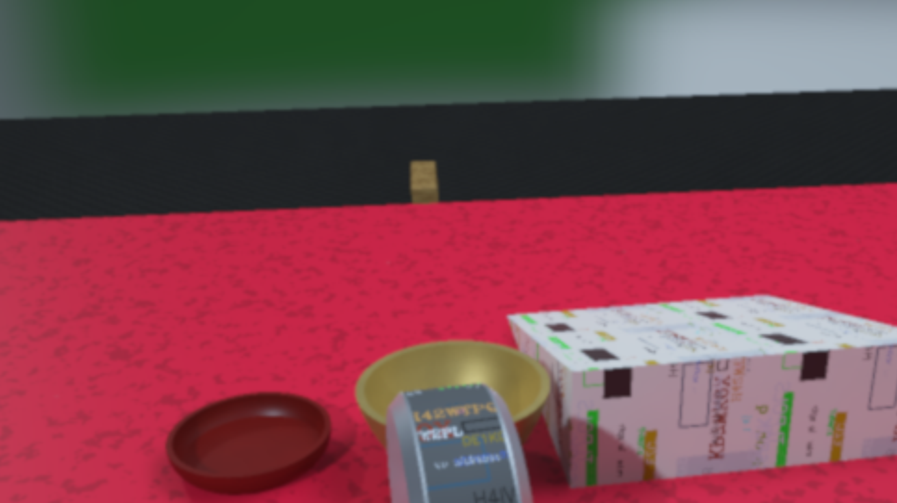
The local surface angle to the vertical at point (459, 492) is 47°.
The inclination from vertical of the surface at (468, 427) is 74°.
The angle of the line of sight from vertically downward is 69°.
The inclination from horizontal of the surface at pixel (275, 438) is 0°.
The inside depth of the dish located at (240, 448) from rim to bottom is 1.0 centimetres.
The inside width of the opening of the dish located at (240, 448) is 6.5 centimetres.
